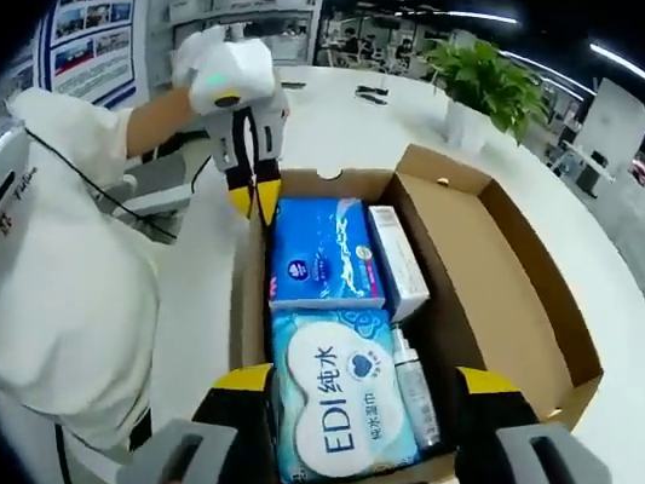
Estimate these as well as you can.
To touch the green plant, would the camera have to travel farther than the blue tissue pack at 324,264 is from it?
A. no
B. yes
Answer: B.
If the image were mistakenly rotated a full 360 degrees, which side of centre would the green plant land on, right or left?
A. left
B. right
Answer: B.
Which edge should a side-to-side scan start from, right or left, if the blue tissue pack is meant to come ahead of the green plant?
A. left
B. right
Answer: A.
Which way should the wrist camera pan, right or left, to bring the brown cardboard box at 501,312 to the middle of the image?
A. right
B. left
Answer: A.
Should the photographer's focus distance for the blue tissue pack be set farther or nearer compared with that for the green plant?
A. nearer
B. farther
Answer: A.
